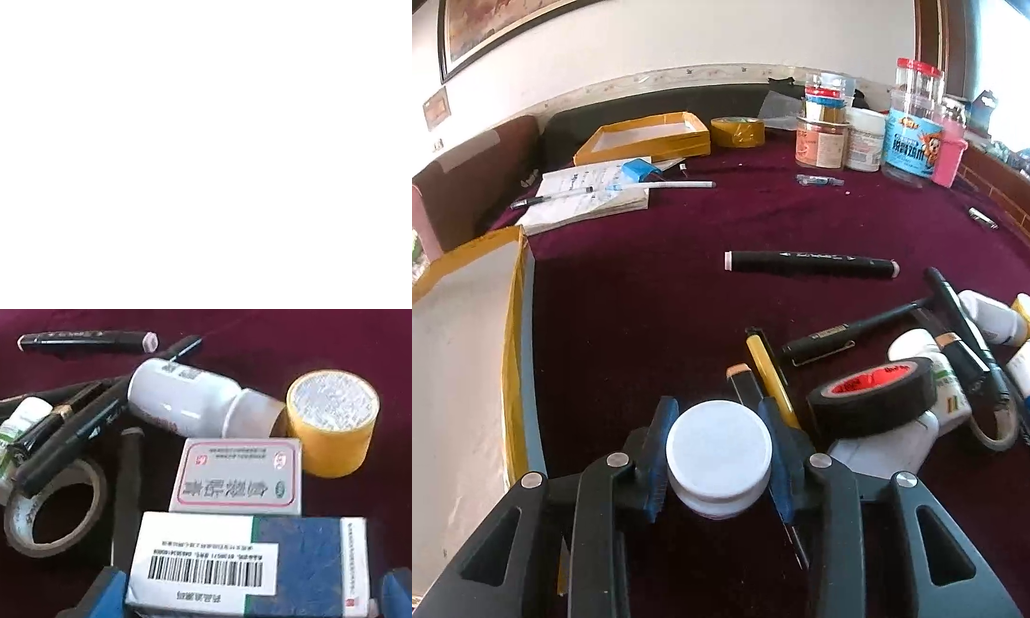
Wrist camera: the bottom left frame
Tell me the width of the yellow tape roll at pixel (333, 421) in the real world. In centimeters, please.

~3.8 centimeters

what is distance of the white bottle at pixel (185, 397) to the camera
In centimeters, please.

~16.8 centimeters

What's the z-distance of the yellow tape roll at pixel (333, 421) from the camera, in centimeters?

~14.8 centimeters

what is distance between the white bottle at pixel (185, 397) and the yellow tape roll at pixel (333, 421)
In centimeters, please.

~6.9 centimeters

